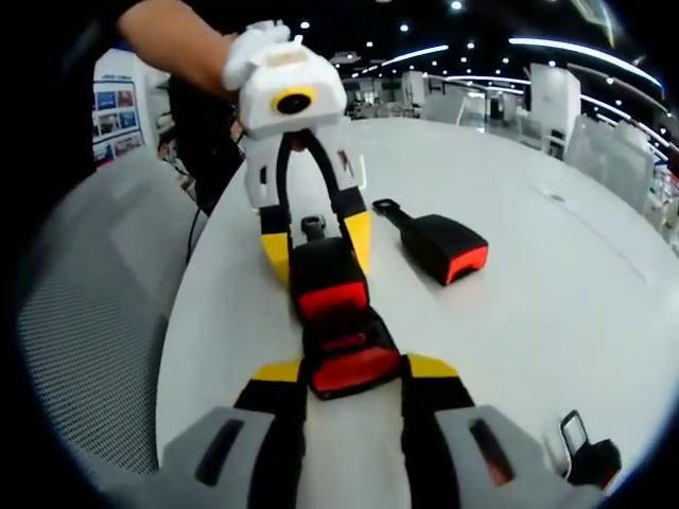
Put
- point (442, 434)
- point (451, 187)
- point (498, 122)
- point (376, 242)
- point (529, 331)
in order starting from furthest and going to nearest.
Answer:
point (498, 122) → point (451, 187) → point (376, 242) → point (529, 331) → point (442, 434)

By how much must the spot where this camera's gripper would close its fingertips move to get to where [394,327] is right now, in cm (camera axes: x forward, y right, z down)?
(2.0, 2.8, -1.5)

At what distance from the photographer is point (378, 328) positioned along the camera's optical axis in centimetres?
11.7

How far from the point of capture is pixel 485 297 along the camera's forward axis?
0.501 feet

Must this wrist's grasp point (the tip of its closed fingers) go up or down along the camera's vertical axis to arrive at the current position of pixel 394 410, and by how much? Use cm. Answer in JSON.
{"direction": "down", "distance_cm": 2.3}

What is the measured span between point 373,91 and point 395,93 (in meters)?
0.56

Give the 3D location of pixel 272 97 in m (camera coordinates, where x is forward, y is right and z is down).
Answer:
(0.103, -0.045, -0.098)

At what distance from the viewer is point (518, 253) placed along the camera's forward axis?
0.18 m

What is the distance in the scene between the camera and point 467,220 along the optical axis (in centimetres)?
23.9

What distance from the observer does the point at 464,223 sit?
23.5 centimetres

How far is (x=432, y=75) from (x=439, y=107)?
4.71m

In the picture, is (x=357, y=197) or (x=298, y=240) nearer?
(x=357, y=197)

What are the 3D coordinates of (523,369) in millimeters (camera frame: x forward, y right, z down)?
(100, 118, 73)

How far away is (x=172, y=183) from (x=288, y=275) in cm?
30.8

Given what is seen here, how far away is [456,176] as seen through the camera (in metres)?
0.35

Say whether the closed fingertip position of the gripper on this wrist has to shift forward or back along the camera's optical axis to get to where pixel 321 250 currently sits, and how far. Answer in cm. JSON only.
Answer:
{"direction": "forward", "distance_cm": 4.7}

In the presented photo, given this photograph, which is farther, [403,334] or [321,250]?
[321,250]

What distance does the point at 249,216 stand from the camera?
0.31 m

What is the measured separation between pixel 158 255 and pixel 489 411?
33.4 cm

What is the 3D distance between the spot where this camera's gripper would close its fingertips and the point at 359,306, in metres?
0.04

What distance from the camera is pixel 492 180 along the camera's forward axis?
0.33 metres

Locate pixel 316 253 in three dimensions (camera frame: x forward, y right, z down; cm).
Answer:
(17.0, -2.3, -0.4)

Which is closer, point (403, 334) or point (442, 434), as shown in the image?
point (442, 434)

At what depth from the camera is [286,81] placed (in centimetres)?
9.8

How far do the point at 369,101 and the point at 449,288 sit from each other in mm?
6098

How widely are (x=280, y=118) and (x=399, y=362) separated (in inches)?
6.35

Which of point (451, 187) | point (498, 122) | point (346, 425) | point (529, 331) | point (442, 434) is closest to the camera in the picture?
point (442, 434)
